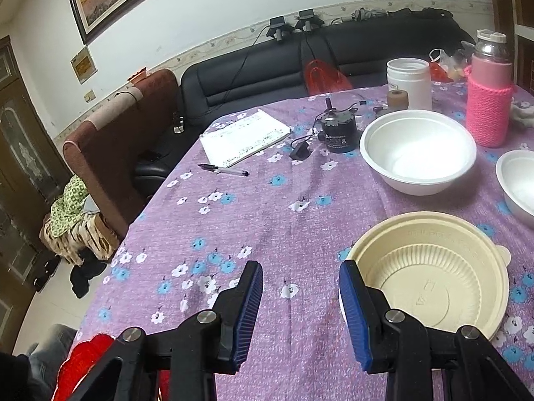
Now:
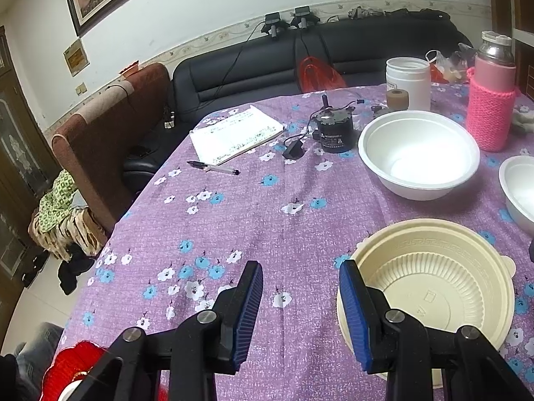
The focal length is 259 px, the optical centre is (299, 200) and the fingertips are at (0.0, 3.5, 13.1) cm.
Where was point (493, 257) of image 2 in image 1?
[490, 248]
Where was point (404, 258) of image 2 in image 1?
[404, 250]
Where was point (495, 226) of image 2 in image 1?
[493, 218]
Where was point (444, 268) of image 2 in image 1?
[443, 258]
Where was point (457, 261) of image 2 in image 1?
[455, 252]
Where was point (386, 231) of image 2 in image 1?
[386, 224]
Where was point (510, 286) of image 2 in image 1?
[505, 275]
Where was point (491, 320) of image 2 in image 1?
[487, 307]
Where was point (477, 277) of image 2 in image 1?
[475, 267]
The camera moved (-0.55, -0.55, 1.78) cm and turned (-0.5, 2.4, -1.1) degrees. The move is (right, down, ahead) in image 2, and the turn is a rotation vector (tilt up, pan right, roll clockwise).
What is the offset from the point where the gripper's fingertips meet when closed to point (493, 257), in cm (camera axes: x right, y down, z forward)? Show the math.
In image 1: (490, 248)
Lens distortion: too large to triangulate
Depth ≈ 16.7 cm
Right of the camera ≈ 16.1 cm
Down from the camera ≈ 4.7 cm
Offset = (right, down, depth) - fingertips = (16.1, 4.7, 16.7) - (0.0, 3.5, 13.1) = (16.1, 1.2, 3.6) cm
Between the fingers? no
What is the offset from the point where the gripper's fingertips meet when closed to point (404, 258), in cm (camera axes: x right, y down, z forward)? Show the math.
In image 1: (404, 250)
Lens distortion: small
Without the rotation = (404, 250) rotated by (0.5, -2.4, 1.1) degrees = (390, 249)
Parallax in x = 390 - 404 = -14 px
Pixels from centre = 390 - 299 = 91 px
Depth = (focal length * move right - pixels from centre * move ahead) / parallax = (259 * (-0.55) - 91 * 1.78) / (-14) = (-142.45 - 161.98) / (-14) = -304.43 / (-14) = 21.7 cm
Right of the camera ≈ 9.5 cm
Down from the camera ≈ 5.2 cm
Offset = (right, down, depth) - fingertips = (9.5, 5.2, 21.7) - (0.0, 3.5, 13.1) = (9.5, 1.7, 8.6) cm
Between the fingers? no
